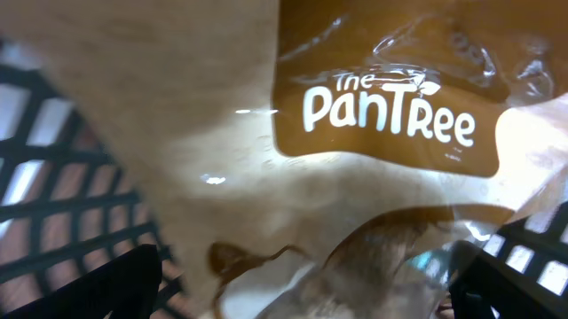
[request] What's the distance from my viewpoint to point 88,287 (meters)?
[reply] around 0.065 m
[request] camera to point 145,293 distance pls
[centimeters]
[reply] around 8.7 cm
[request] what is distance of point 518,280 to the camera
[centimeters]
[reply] around 6.7 cm
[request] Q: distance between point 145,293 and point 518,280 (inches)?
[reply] around 4.0 in
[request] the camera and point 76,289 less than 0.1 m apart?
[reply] yep
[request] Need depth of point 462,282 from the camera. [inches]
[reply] around 3.2 in
